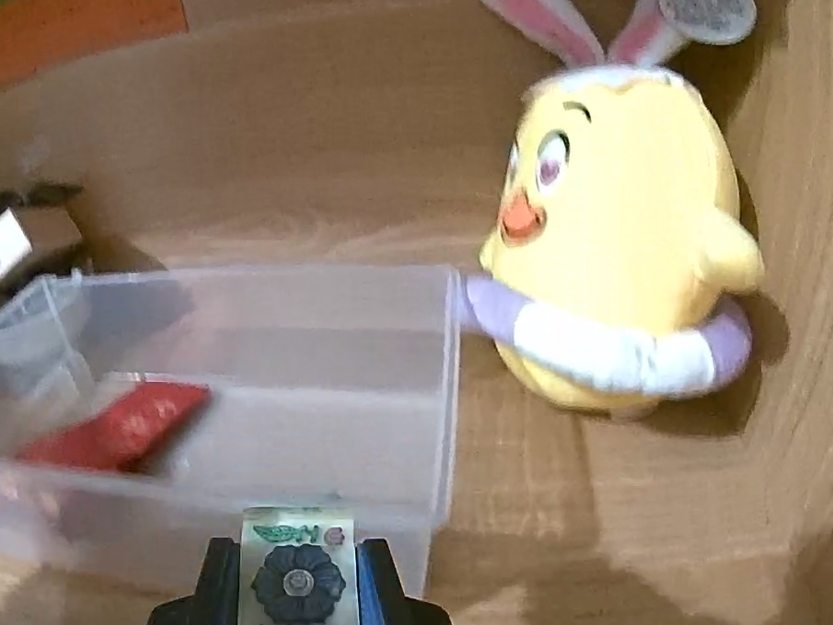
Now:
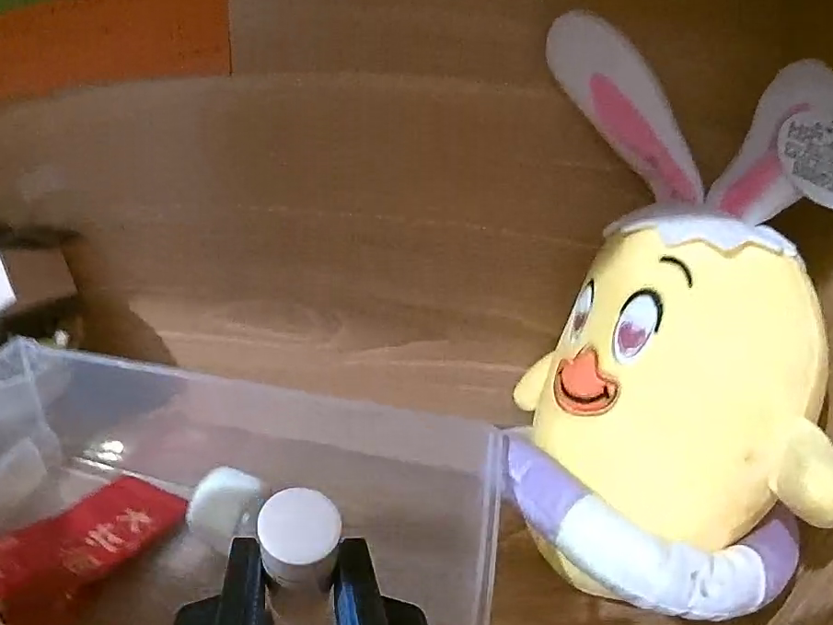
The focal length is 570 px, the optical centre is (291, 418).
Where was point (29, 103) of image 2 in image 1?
[16, 85]
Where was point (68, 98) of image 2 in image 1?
[49, 75]
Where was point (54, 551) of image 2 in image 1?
[95, 444]
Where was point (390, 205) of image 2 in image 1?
[341, 114]
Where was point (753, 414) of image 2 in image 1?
[663, 212]
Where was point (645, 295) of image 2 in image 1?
[554, 136]
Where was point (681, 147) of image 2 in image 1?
[577, 19]
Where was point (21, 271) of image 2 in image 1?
[33, 225]
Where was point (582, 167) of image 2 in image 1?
[500, 53]
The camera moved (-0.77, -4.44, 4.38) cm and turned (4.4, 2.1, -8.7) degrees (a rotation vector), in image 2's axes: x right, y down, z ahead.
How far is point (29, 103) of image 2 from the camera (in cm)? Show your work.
In image 1: (16, 85)
Lens distortion: too large to triangulate
Estimated depth ≈ 30.2 cm
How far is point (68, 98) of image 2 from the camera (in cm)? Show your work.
In image 1: (49, 75)
Lens distortion: too large to triangulate
Estimated depth ≈ 29.7 cm
